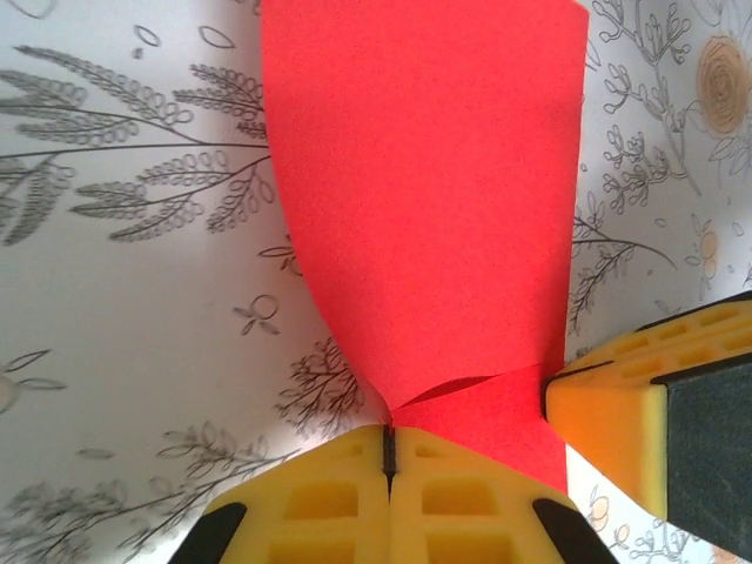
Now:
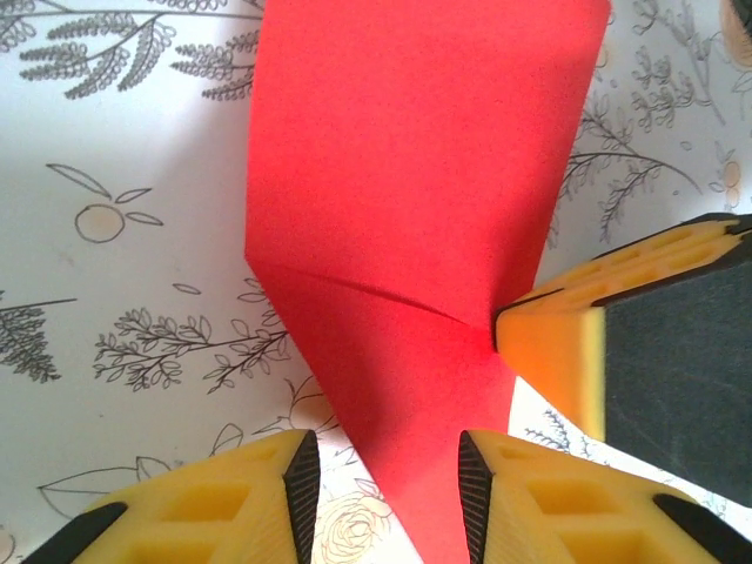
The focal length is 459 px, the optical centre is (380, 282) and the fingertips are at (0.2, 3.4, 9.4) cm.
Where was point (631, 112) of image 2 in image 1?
[603, 195]
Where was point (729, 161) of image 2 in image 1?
[705, 232]
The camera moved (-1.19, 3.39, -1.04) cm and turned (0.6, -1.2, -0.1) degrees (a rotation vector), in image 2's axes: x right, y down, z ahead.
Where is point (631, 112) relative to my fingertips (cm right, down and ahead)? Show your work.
In image 1: (603, 195)
Lens distortion: small
Corrected for the turn = (603, 195) rotated by (-0.6, 1.2, 0.1) degrees = (615, 199)
Parallax in y = 199 − 112 = 87 px
Pixels from centre = 199 − 282 = -83 px
Depth = (focal length × move down − pixels from centre × move ahead) ÷ parallax = (459 × 3.39 − (-83) × (-1.04)) ÷ 87 = (1556.01 − 86.32) ÷ 87 = 1469.69 ÷ 87 = 16.9 cm
Right of the camera ≈ 9.4 cm
Down from the camera ≈ -6.4 cm
Offset = (right, down, depth) − fingertips = (9.4, -6.4, 16.9) − (0.2, 3.4, 9.4) = (9.2, -9.8, 7.5) cm
Between the fingers? no
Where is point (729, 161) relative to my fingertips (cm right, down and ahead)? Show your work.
In image 1: (705, 232)
Lens distortion: small
Corrected for the turn = (705, 232) rotated by (-0.6, 1.2, 0.1) degrees = (719, 237)
Parallax in y = 237 − 161 = 76 px
Pixels from centre = 237 − 282 = -45 px
Depth = (focal length × move down − pixels from centre × move ahead) ÷ parallax = (459 × 3.39 − (-45) × (-1.04)) ÷ 76 = (1556.01 − 46.8) ÷ 76 = 1509.21 ÷ 76 = 19.9 cm
Right of the camera ≈ 15.3 cm
Down from the camera ≈ -5.3 cm
Offset = (right, down, depth) − fingertips = (15.3, -5.3, 19.9) − (0.2, 3.4, 9.4) = (15.1, -8.7, 10.5) cm
Between the fingers? no
